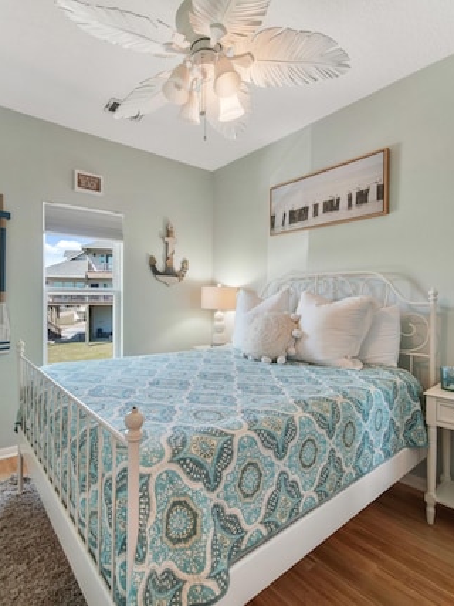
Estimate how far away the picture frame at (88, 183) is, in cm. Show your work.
Edge pixels: (73, 181), (103, 181)
Physical size ≈ 26.1 cm
Apparent size = 103 − 73 = 30 px
Focal length ≈ 340 px
Depth = focal length × physical size ÷ apparent size = 340 × 26.1 ÷ 30 = 295.8 cm
